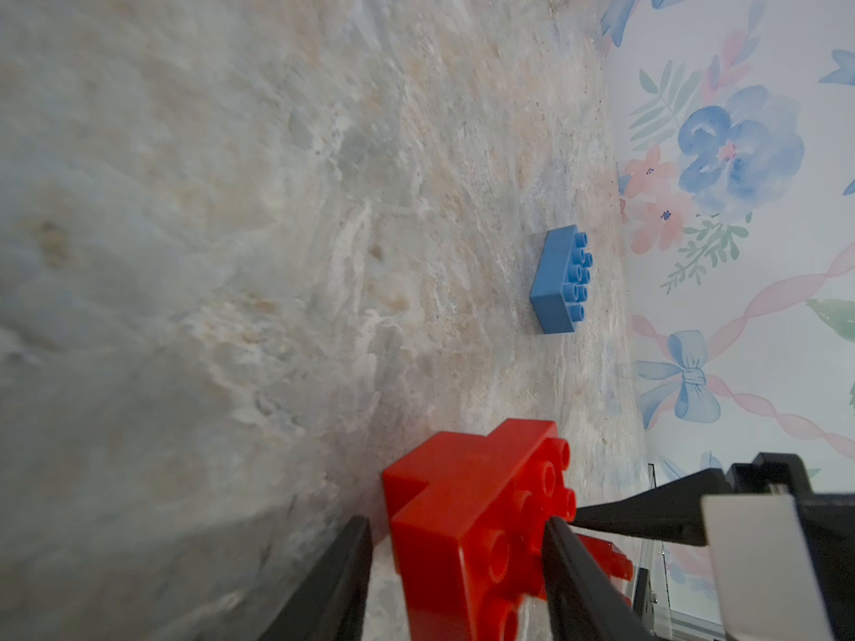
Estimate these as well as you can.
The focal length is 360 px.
(1) I want to touch the blue brick at pixel x=559, y=295. How should I move, in my own frame (millimetres)? No need to be exact.
Solution: right: 58 / up: 11 / forward: 127
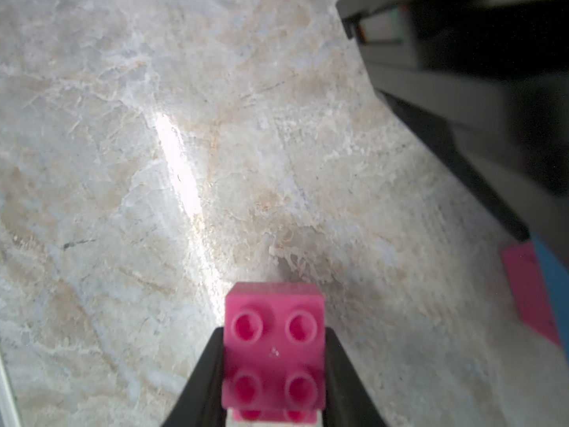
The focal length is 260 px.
(2) I want to touch the square pink plastic brick at pixel x=274, y=329. How should I move, in my own frame (millimetres)? No need to be exact.
Solution: left: 3 / up: 12 / back: 5
